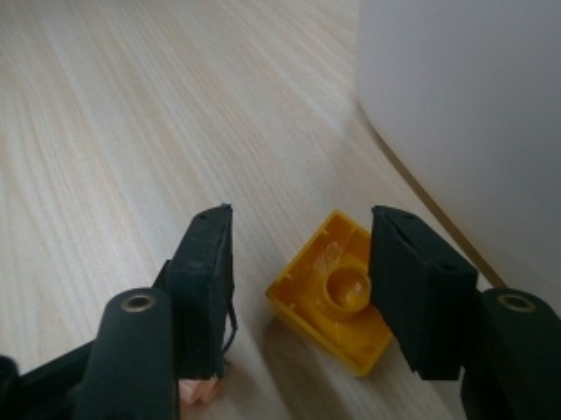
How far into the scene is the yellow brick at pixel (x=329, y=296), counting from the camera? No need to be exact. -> about 10 centimeters
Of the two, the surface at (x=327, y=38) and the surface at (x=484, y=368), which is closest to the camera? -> the surface at (x=484, y=368)
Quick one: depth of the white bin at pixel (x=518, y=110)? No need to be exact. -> about 8 centimeters
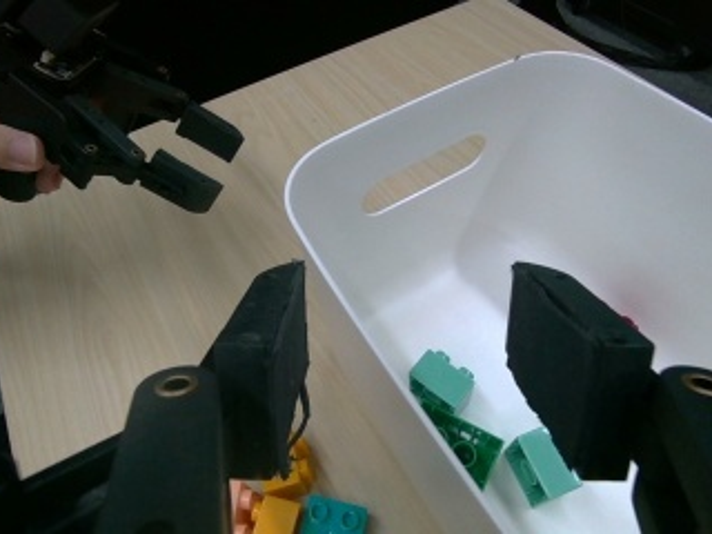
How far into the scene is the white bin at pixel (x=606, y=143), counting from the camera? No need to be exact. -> about 25 centimeters
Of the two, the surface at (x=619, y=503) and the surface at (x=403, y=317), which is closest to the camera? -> the surface at (x=619, y=503)
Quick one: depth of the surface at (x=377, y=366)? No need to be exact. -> about 16 centimeters
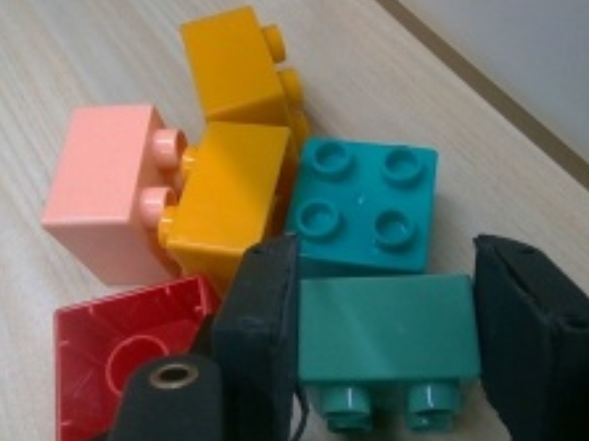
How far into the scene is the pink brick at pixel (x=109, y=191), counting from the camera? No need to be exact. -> about 12 centimeters
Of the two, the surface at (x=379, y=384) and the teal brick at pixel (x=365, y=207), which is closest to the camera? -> the surface at (x=379, y=384)
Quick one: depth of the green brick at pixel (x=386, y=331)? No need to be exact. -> about 8 centimeters
